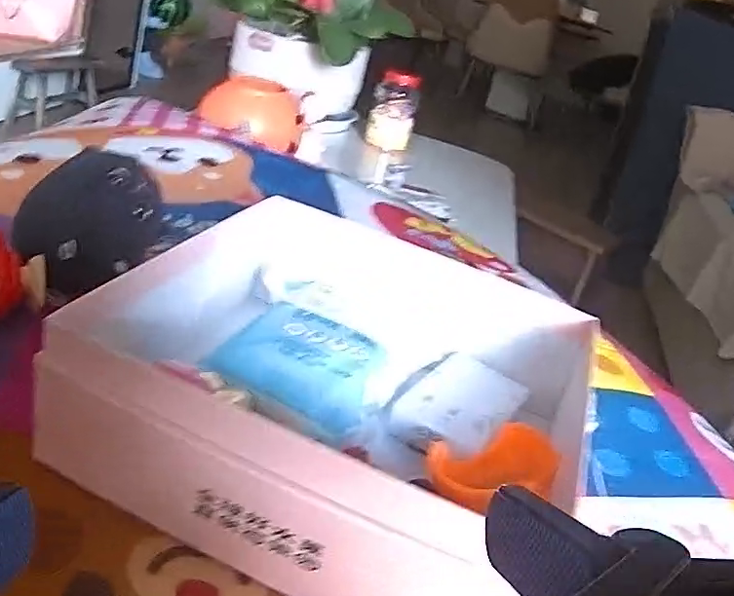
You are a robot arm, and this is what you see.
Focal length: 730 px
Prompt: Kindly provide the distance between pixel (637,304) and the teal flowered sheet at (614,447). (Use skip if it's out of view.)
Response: skip

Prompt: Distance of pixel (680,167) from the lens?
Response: 1.89 m.

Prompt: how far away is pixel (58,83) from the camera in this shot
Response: 2.27 m.

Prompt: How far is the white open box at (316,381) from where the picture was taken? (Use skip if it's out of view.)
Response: 0.31 m.

